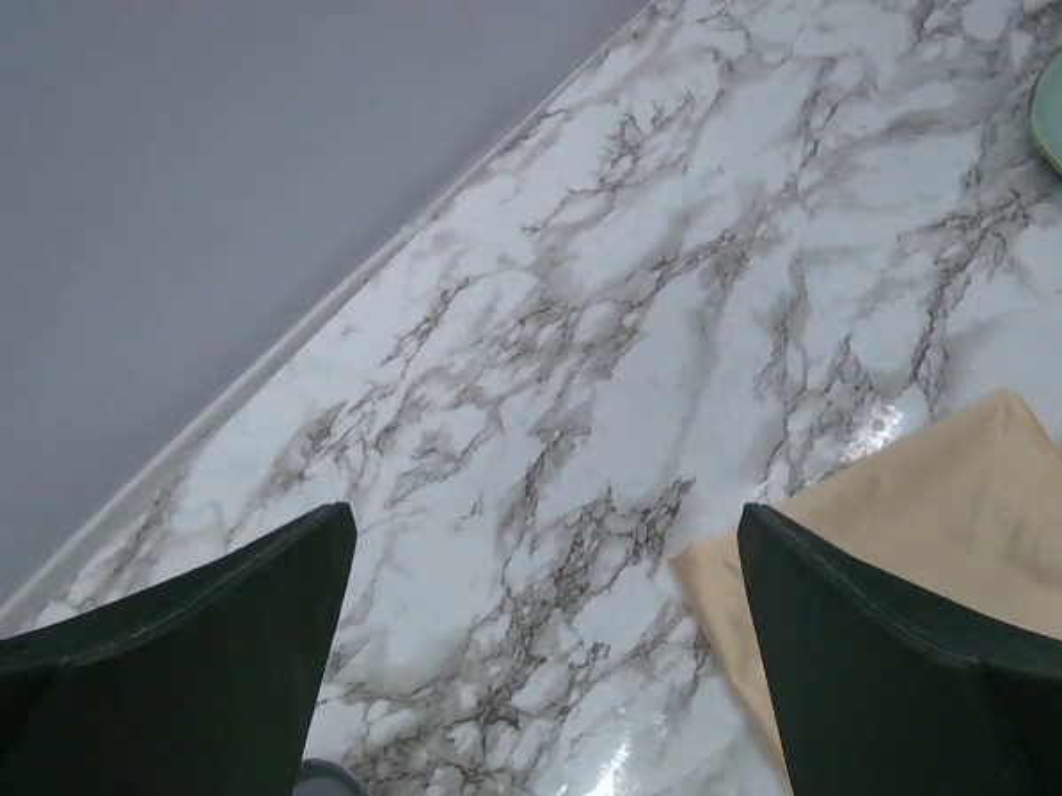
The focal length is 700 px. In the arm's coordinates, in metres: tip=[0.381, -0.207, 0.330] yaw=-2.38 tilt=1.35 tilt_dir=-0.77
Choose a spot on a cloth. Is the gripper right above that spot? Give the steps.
Cloth: at (968, 507)
Where the gripper would land: (661, 692)
Offset right in the image ~ 0.197 m
Offset up in the image ~ 0.102 m
Image right, in the arm's axes = (cos(yaw), sin(yaw)) = (cos(-2.38), sin(-2.38)) = (-0.724, -0.690)
Image up, in the arm's axes = (-sin(yaw), cos(yaw)) = (0.690, -0.724)
Move = offset right * image right + offset up * image up = 0.197 * (-0.724, -0.690) + 0.102 * (0.690, -0.724) = (-0.072, -0.210) m
Target = tip + move = (0.381, -0.207) + (-0.072, -0.210) = (0.309, -0.417) m
Distance to move = sqrt((-0.072)**2 + (-0.210)**2) = 0.222 m
Lined up (within 0.02 m)? 0.222 >= 0.02, so no
